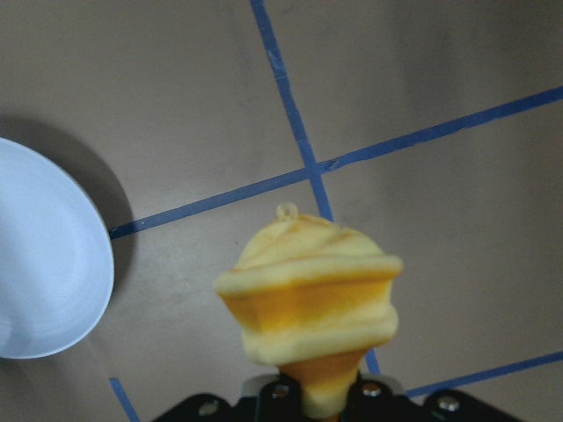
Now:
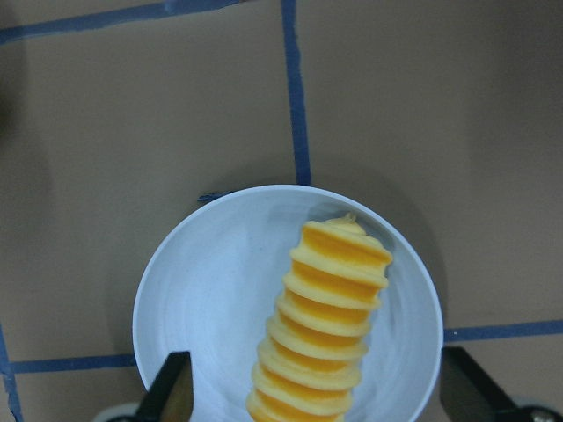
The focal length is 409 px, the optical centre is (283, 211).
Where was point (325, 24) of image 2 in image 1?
out of view
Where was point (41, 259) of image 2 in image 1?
out of view
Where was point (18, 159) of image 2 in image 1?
out of view
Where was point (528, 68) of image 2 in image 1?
out of view
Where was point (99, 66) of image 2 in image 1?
out of view
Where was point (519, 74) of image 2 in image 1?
out of view
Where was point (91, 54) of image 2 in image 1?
out of view
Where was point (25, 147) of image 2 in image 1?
out of view
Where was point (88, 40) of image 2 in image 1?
out of view
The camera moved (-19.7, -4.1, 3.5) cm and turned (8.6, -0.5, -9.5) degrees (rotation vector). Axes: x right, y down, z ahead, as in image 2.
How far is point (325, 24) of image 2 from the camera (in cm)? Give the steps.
In image 1: out of view, so can't triangulate
Depth by eye ≈ 28.5 cm
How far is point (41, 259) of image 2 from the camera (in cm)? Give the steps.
In image 1: out of view, so can't triangulate
Depth by eye ≈ 32.5 cm
